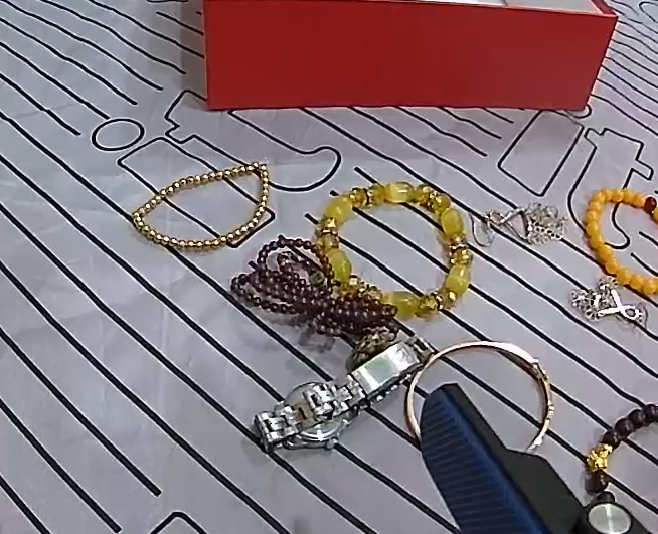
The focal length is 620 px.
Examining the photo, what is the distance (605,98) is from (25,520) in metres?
0.385

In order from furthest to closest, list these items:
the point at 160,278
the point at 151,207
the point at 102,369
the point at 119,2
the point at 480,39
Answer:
the point at 119,2 > the point at 480,39 > the point at 151,207 > the point at 160,278 > the point at 102,369

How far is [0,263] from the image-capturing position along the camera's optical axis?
235 millimetres

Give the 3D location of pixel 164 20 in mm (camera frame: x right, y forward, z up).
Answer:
(-100, 361, 157)

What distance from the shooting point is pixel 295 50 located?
288 mm

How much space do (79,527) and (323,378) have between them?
10.2 cm

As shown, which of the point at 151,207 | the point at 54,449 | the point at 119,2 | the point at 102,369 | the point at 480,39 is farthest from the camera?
the point at 119,2

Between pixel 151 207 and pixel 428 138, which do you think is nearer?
pixel 151 207

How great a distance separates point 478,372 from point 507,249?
0.219 ft

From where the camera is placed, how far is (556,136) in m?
0.330

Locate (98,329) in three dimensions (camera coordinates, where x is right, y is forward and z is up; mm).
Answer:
(-88, 226, -25)

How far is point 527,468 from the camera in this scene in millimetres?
93

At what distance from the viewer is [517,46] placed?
12.03 inches

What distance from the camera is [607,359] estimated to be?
0.249 metres

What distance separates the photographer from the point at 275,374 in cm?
22.8

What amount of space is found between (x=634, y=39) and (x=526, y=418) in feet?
1.123

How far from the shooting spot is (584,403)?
0.774ft

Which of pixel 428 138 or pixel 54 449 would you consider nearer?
pixel 54 449

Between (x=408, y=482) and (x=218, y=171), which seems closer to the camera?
(x=408, y=482)

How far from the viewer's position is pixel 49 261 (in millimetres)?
240

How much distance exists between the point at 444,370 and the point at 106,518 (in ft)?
0.444

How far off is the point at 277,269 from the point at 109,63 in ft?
0.565

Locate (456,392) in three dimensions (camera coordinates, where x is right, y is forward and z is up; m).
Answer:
(0.025, 0.115, -0.024)
